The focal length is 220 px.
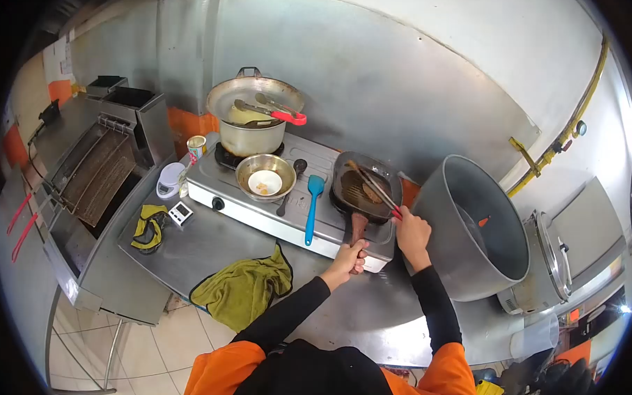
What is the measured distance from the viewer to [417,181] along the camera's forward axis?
89.9 centimetres

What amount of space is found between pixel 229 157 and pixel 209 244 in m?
0.296

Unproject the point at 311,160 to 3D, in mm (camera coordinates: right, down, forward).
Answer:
(-14, -131, 746)

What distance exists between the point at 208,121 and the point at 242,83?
0.376 metres

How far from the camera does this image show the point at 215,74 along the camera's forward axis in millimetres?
746

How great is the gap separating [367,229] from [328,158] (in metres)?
0.302

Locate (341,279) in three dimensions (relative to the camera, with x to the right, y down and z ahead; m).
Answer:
(0.052, 0.170, 0.422)

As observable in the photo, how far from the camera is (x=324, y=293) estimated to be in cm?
40.9

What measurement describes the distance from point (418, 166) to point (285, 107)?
24.05 inches

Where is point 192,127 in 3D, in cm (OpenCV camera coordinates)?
(-62.2, -35.1, 90.8)

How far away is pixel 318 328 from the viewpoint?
524 mm

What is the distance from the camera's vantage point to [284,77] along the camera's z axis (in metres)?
0.706

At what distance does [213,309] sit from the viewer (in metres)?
0.470

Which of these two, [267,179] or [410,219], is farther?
[267,179]

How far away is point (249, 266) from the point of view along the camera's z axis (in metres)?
0.561

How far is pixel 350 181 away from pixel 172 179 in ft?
2.099

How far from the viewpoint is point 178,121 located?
893 millimetres

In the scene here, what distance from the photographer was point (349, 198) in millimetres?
645

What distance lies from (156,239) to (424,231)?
0.750m
